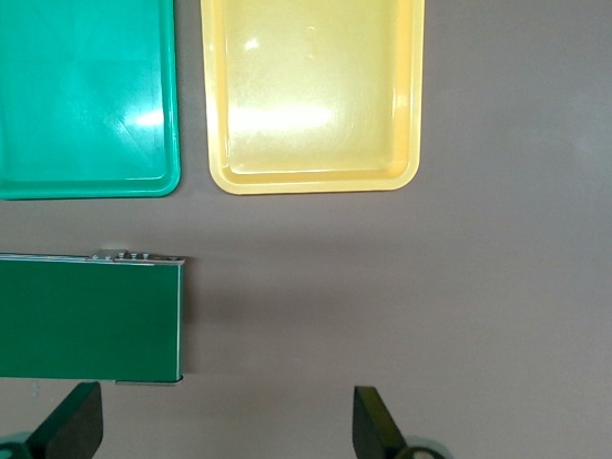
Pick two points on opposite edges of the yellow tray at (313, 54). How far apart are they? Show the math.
Real size: about 26.3 cm
Opposite edges: (206, 83), (420, 83)
Size in pixels = 420 - 206 = 214 px
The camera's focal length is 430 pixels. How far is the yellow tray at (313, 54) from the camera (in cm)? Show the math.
Depth = focal length * real size / size in pixels = 430 * 26.3 / 214 = 52.8 cm
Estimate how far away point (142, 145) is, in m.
0.549
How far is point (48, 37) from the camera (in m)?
0.523
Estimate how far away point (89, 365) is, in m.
0.524
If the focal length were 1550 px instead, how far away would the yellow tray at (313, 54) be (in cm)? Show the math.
Depth = focal length * real size / size in pixels = 1550 * 26.3 / 214 = 190.5 cm
